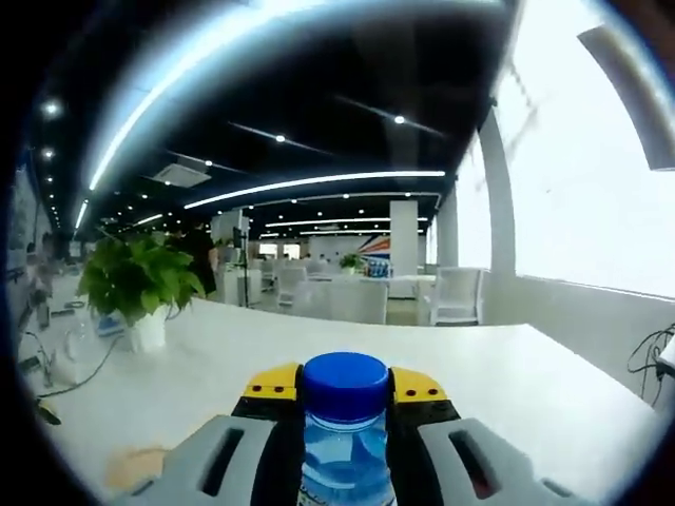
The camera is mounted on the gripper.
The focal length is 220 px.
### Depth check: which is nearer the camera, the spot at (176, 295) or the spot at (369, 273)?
The spot at (176, 295)

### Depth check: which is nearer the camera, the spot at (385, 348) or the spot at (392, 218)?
The spot at (385, 348)

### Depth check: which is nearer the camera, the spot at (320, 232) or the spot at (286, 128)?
The spot at (286, 128)

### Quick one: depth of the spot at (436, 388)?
0.08 m

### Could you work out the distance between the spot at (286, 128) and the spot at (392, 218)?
3.02 m

